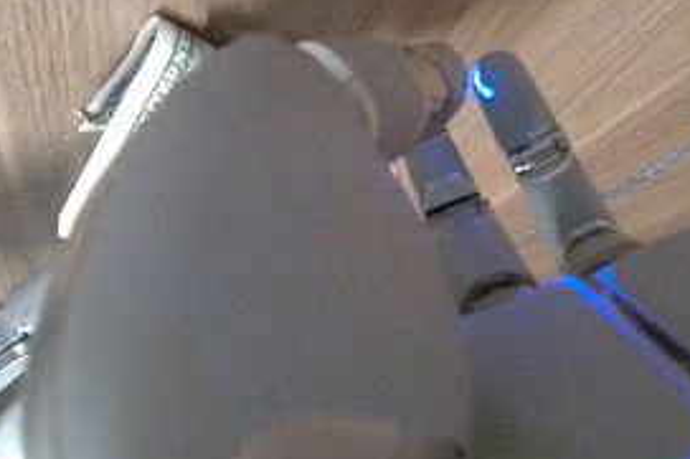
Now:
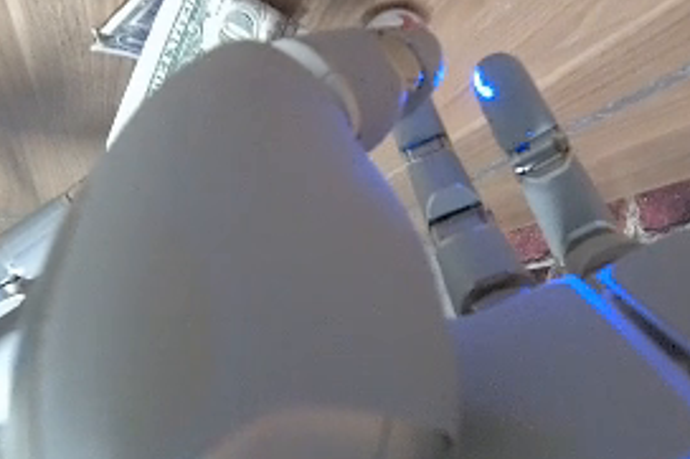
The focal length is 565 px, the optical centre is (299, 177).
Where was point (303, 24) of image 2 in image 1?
hidden
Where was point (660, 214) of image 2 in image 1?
hidden
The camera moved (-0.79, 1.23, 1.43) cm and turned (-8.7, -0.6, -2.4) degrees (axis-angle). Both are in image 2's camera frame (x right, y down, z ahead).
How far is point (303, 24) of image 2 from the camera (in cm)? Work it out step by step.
Match in image 1: hidden, so can't triangulate
Depth ≈ 26.1 cm
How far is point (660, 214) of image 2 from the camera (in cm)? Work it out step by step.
Match in image 1: hidden, so can't triangulate
Depth ≈ 65.2 cm
